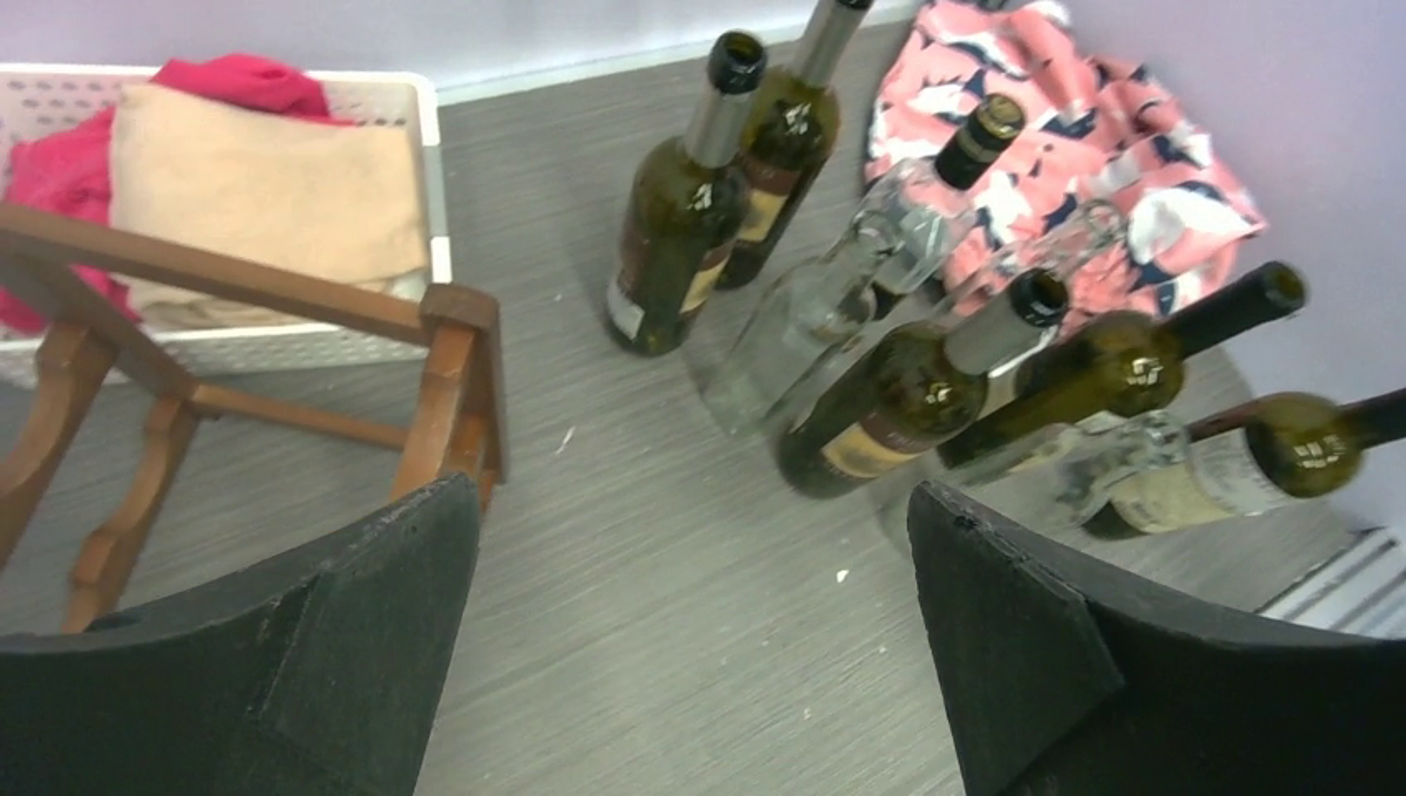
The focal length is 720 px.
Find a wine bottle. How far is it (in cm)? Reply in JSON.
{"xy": [685, 214], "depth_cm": 42.2}
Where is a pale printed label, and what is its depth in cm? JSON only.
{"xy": [1212, 488], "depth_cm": 50.6}
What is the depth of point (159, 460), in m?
0.462
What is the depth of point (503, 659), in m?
0.493
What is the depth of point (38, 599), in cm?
44.6
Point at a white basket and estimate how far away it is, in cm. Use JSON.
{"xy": [55, 95], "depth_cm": 48.3}
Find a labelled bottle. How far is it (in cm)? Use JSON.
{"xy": [1275, 451], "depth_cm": 46.7}
